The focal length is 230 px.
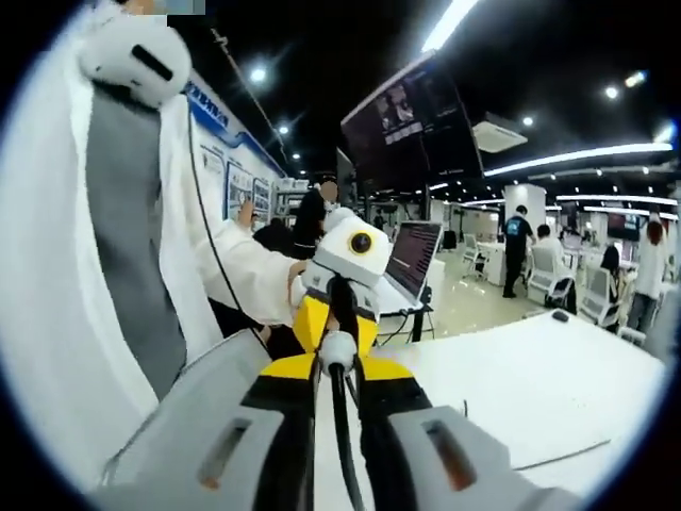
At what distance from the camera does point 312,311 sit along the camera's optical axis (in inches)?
6.35

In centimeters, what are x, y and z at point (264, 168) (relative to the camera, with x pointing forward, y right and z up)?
(364.7, -137.1, 158.7)

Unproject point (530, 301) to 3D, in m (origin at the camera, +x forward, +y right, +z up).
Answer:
(2.488, 2.940, -0.695)

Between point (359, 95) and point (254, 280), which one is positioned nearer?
point (254, 280)

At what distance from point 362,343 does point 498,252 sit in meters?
4.340

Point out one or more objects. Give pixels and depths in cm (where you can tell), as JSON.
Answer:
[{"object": "black cable", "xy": [343, 437]}, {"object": "gland", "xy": [337, 349], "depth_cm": 11.6}]

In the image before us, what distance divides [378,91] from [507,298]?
3538 mm

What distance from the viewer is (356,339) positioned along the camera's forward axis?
0.158 meters

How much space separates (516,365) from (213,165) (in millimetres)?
2810

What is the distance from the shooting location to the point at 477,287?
346.8 cm

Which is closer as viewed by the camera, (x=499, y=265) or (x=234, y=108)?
(x=234, y=108)

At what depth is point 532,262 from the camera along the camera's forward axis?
6.626 feet

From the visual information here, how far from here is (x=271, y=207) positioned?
4.313 meters

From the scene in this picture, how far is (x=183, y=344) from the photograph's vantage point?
0.202m

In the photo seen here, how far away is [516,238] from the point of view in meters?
2.607

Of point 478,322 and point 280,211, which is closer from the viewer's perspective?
point 478,322

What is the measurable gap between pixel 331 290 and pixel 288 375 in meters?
0.137

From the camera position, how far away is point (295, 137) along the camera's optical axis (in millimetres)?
3693
